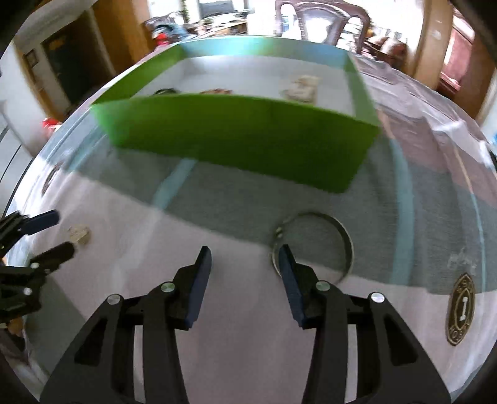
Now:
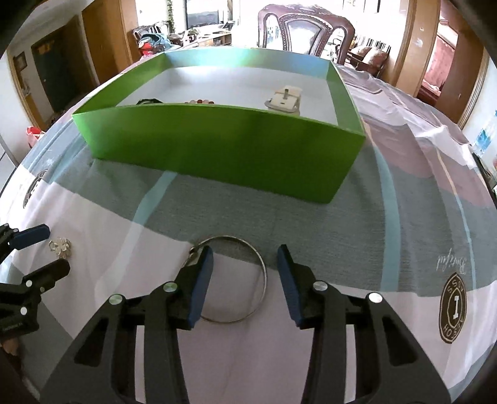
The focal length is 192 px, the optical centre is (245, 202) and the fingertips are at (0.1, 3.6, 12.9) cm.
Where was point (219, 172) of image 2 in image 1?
[236, 159]
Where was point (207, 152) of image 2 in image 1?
[224, 141]
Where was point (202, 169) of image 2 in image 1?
[220, 156]
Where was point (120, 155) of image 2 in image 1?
[139, 144]
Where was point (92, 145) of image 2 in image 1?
[110, 135]
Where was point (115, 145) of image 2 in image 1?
[133, 134]
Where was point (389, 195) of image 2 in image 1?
[404, 187]
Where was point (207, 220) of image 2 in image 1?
[224, 206]
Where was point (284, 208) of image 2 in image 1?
[299, 197]
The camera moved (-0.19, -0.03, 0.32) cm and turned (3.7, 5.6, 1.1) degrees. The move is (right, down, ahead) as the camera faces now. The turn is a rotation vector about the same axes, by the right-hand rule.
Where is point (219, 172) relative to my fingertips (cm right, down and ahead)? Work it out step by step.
In image 1: (236, 159)
Lens distortion: small
Corrected for the turn = (236, 159) rotated by (-3.7, -5.6, -1.1) degrees = (217, 172)
Shift in x = 217 - 219 = -2 px, too small to triangulate
Depth ≈ 15.1 cm
Right of the camera = (x - centre x) × depth / focal length = (219 - 245) × 15.1 / 192 = -2.0 cm
Down from the camera = (y - centre y) × depth / focal length = (172 - 202) × 15.1 / 192 = -2.4 cm
From the fingertips = (right, down, depth) - fingertips = (-2.0, -2.4, 15.1) - (0.1, 3.6, 12.9) = (-2.1, -6.0, 2.2) cm
If I closed now, would that point be between the fingertips? no
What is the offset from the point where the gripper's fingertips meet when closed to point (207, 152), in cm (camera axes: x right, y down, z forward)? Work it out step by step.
In image 1: (224, 141)
Lens distortion: small
Corrected for the turn = (224, 141) rotated by (-3.7, -5.6, -1.1) degrees = (204, 154)
Shift in x = 204 - 207 = -3 px, too small to triangulate
Depth ≈ 13.5 cm
Right of the camera ≈ -2.8 cm
Down from the camera ≈ -3.6 cm
From the fingertips = (right, down, depth) - fingertips = (-2.8, -3.6, 13.5) - (0.1, 3.6, 12.9) = (-2.9, -7.2, 0.6) cm
If I closed now, would that point be between the fingertips? no
